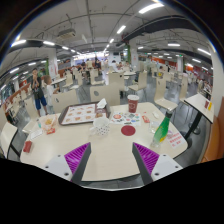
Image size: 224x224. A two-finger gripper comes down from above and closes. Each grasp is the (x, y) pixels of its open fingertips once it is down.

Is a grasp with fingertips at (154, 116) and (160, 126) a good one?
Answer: No

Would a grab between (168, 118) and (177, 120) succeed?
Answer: No

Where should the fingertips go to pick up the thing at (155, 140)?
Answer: [[162, 118], [172, 120]]

